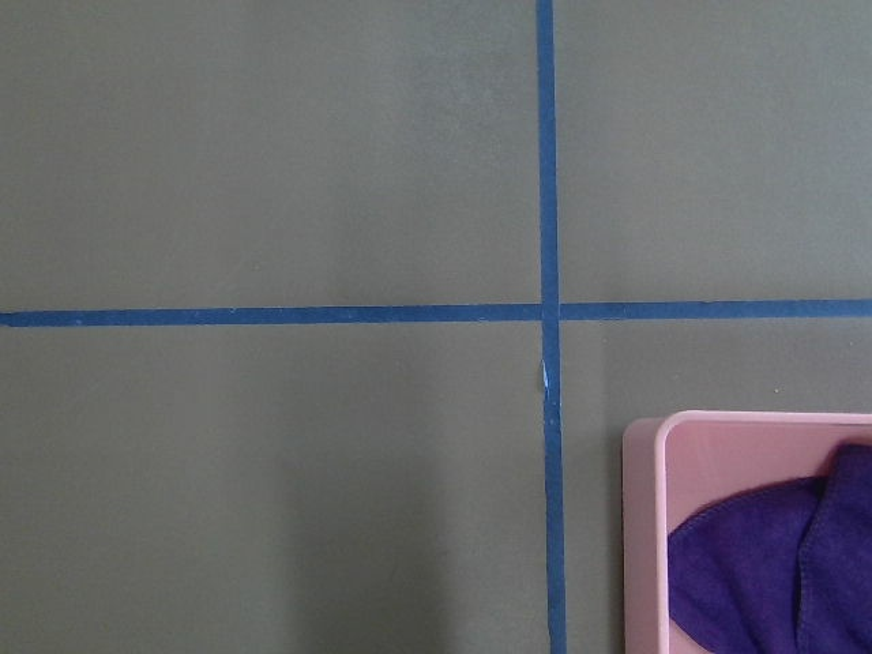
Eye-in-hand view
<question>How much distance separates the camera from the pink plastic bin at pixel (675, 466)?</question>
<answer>35.9 cm</answer>
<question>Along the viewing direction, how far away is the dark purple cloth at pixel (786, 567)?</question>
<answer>34.7 cm</answer>
